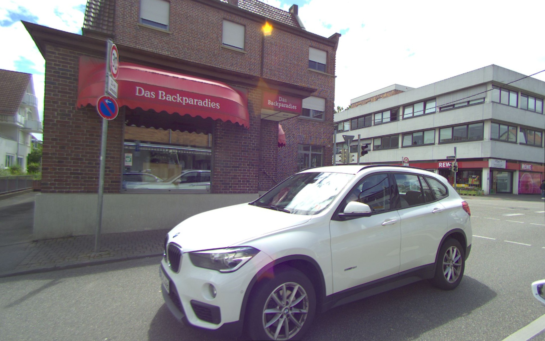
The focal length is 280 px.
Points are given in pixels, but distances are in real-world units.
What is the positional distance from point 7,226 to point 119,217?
3.31 m

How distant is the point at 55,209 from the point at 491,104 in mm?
34433

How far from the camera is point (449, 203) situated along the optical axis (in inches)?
151

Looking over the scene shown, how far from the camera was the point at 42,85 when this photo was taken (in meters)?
5.72

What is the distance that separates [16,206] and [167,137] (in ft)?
26.7

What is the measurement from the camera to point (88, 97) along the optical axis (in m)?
5.62

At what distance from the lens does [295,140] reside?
16839 mm

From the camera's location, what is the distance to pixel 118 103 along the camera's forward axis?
5591 mm

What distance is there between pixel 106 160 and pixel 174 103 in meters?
2.02

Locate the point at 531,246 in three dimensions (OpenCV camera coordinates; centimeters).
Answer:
(554, 153, 602)

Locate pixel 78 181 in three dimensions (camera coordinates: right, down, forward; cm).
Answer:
(-431, 19, 613)

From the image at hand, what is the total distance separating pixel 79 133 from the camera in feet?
20.1

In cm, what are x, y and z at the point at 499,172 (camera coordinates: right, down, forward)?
(2650, -5, 3296)

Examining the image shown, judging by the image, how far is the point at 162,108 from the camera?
5.96 metres

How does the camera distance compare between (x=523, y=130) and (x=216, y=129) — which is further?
(x=523, y=130)

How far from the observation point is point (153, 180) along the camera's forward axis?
7.56 meters

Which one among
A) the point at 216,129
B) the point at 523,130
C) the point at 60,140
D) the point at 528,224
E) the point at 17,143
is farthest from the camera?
the point at 17,143

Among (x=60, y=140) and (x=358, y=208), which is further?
(x=60, y=140)

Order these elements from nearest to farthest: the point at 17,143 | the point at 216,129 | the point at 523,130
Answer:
the point at 216,129, the point at 523,130, the point at 17,143

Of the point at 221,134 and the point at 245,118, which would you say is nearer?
the point at 245,118

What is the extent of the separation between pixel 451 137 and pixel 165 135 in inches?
1310

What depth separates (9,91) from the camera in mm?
31538

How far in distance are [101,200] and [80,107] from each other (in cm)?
201
